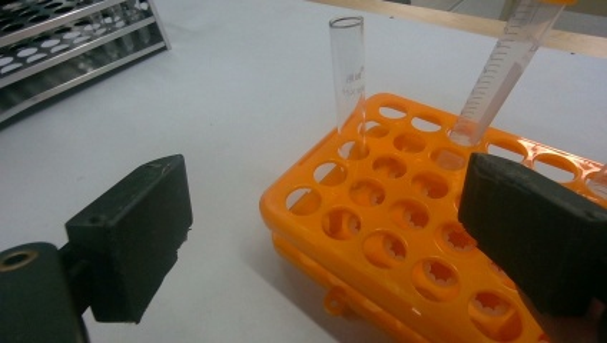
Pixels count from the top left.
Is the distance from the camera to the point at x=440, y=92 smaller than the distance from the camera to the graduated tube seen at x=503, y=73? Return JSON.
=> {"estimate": false}
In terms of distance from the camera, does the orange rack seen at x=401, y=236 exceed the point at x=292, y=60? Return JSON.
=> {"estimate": false}
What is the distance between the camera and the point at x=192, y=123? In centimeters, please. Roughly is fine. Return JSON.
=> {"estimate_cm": 29}
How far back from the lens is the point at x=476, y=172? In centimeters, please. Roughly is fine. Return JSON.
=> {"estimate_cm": 8}
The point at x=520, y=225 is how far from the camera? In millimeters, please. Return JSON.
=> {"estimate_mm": 71}
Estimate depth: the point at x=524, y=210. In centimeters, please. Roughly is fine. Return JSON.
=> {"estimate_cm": 7}
